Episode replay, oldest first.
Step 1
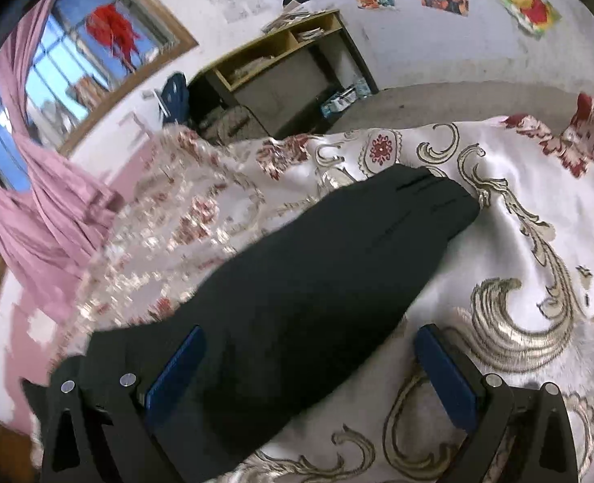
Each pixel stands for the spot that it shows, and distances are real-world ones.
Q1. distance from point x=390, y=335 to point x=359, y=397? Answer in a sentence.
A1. Measured point to point, point x=390, y=335 and point x=359, y=397 are 0.039 m apart.

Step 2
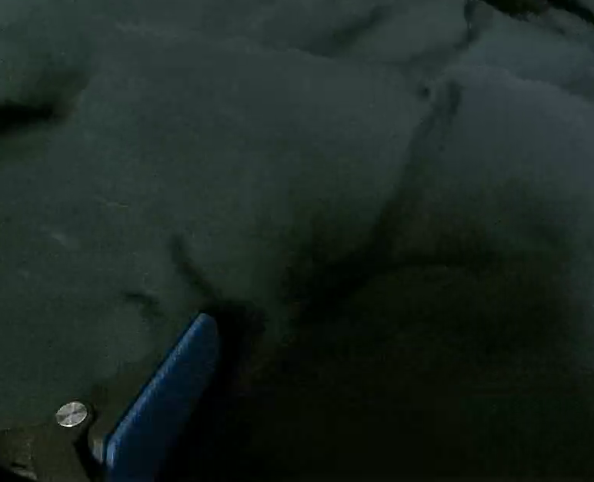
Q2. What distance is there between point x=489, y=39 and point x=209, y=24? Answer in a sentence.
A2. The distance separating point x=489, y=39 and point x=209, y=24 is roughly 0.131 m.

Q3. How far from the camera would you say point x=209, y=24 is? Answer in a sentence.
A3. Looking through the camera, point x=209, y=24 is about 0.187 m away.

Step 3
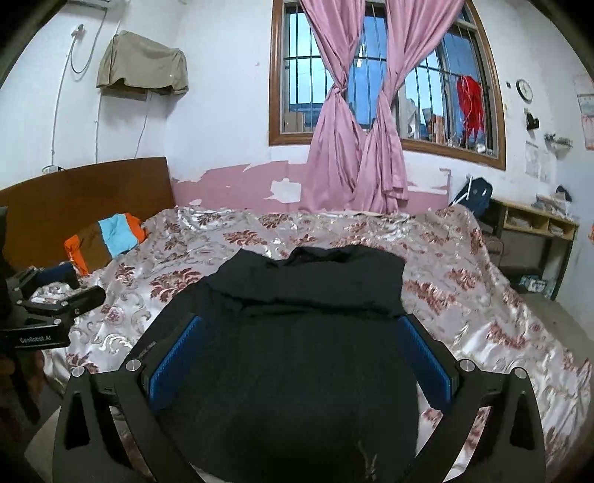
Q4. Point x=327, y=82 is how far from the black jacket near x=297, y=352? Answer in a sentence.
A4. The black jacket near x=297, y=352 and point x=327, y=82 sit about 1.615 m from each other.

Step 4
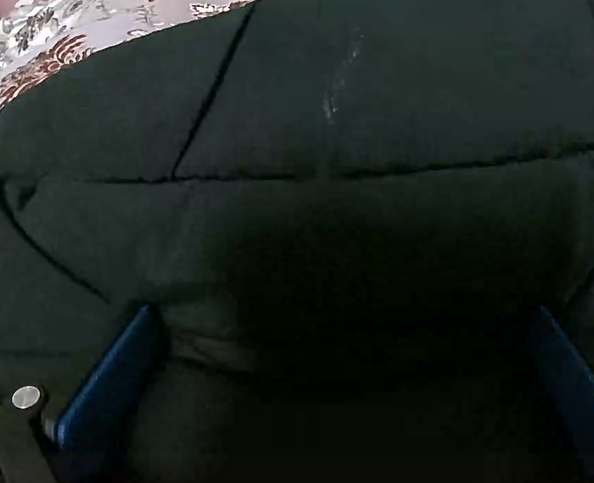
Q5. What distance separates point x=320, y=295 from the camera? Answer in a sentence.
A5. In this image, the depth of point x=320, y=295 is roughly 0.104 m.

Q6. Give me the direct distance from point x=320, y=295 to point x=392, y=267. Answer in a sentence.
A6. A string stretched from point x=320, y=295 to point x=392, y=267 would measure 0.019 m.

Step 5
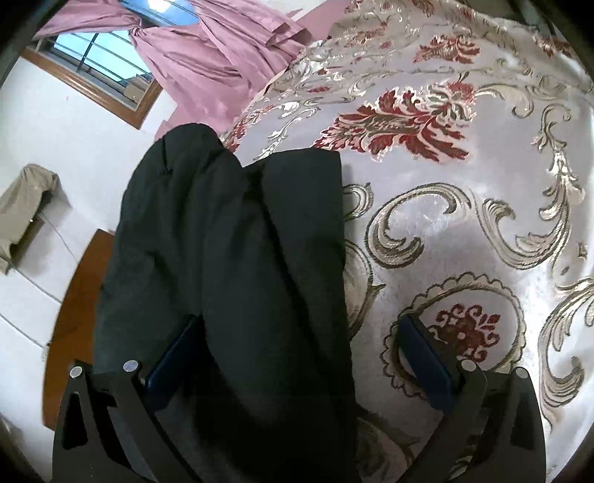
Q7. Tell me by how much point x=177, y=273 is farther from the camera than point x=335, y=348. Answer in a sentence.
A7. The distance from the camera to point x=177, y=273 minus the distance to point x=335, y=348 comes out to 0.030 m.

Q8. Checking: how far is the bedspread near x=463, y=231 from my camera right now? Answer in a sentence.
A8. The bedspread near x=463, y=231 has a depth from the camera of 0.095 m.

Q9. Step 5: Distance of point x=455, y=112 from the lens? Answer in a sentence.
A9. Relative to the camera, point x=455, y=112 sits at a depth of 0.145 m.

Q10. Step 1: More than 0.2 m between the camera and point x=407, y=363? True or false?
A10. False.

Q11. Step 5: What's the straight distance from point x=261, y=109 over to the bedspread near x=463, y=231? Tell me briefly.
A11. Straight-line distance, point x=261, y=109 to the bedspread near x=463, y=231: 0.374 m.

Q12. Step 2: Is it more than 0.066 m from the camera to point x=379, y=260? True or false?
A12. True.

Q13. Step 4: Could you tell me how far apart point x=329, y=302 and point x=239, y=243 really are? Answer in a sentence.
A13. The vector from point x=329, y=302 to point x=239, y=243 has a length of 0.027 m.

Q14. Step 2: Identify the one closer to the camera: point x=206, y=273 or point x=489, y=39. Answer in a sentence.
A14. Between point x=206, y=273 and point x=489, y=39, the one more in the foreground is point x=206, y=273.

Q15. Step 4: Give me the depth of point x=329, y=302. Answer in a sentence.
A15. The camera depth at point x=329, y=302 is 0.104 m.

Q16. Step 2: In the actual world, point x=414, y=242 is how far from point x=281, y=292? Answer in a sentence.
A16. As the crow flies, point x=414, y=242 to point x=281, y=292 is 0.038 m.

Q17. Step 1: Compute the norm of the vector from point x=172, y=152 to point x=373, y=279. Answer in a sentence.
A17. Taking depth into account, point x=172, y=152 and point x=373, y=279 are 0.866 m apart.

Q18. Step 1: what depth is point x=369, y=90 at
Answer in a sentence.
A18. Judging by eye, point x=369, y=90 is 1.608 m from the camera.

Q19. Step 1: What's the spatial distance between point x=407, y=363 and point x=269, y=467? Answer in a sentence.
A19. From point x=407, y=363 to point x=269, y=467 it is 0.133 m.

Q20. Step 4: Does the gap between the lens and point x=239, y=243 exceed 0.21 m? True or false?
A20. False.

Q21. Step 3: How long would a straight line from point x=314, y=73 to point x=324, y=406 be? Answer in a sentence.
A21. The estimated distance from point x=324, y=406 to point x=314, y=73 is 1.747 m.

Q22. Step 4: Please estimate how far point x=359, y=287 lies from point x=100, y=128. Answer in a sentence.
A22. Point x=359, y=287 and point x=100, y=128 sit about 0.093 m from each other.

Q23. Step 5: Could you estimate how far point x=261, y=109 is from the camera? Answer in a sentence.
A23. The camera sees point x=261, y=109 at a depth of 0.341 m.

